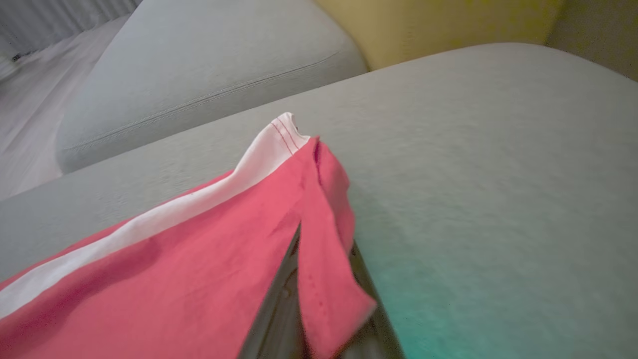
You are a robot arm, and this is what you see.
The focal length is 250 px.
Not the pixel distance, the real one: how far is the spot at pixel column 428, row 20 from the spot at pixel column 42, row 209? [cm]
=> About 48.9 cm.
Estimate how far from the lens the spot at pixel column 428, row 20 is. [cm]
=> About 33.0 cm.
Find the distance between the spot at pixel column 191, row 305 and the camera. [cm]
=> About 11.8 cm.
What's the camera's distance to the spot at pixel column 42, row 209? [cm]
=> About 20.9 cm.
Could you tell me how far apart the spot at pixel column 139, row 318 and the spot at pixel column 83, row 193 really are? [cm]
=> About 16.3 cm.
